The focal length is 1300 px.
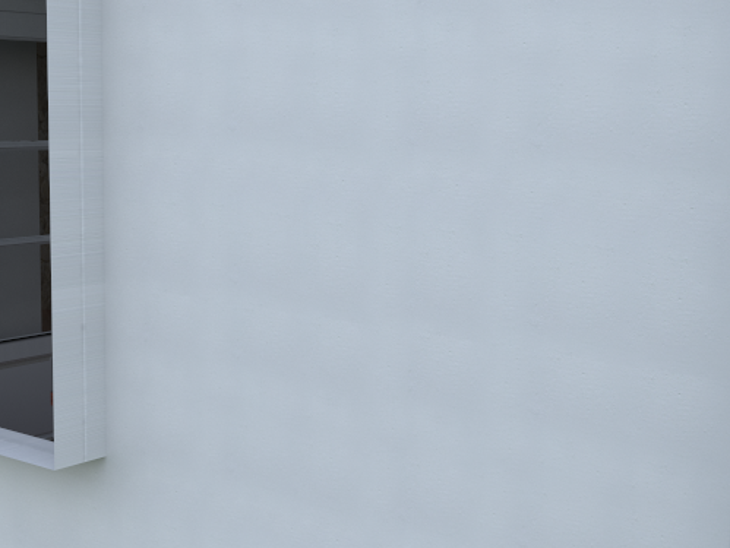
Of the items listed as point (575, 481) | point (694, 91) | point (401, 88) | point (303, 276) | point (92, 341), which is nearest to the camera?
point (694, 91)

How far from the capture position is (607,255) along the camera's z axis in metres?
3.06

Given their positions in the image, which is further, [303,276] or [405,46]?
[303,276]

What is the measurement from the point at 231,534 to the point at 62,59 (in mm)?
1521

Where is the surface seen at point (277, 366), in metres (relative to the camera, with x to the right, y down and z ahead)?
(-0.25, 0.27, 3.75)

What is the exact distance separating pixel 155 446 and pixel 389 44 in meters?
1.53

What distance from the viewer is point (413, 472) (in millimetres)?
3486

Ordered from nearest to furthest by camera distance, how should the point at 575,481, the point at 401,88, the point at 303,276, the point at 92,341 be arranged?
the point at 575,481 < the point at 401,88 < the point at 303,276 < the point at 92,341

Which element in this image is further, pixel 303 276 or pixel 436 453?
pixel 303 276

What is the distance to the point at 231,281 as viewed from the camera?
3830 mm

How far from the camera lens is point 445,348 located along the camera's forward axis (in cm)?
338

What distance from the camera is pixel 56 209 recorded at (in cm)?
400

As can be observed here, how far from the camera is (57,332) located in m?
4.05

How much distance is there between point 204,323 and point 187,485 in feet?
1.72

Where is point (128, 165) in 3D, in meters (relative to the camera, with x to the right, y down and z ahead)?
(-0.73, -0.33, 4.05)

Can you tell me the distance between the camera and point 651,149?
296 cm

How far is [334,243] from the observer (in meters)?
3.57

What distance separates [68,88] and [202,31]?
0.49 metres

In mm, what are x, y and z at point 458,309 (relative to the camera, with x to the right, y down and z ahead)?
(243, 91, 3340)

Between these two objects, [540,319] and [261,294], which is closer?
[540,319]

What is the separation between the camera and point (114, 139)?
13.4ft

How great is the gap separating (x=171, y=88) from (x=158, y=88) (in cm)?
6

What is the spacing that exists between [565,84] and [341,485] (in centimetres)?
131
